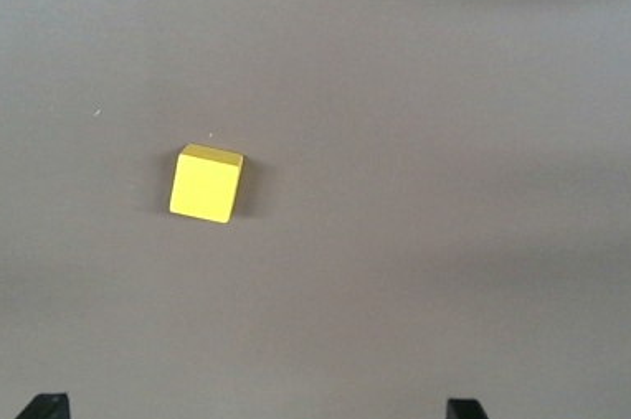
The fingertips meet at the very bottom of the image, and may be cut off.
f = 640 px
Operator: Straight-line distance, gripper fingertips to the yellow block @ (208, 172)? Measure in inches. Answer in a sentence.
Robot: From the end effector fingertips to the yellow block @ (208, 172) it is 14.3 inches.
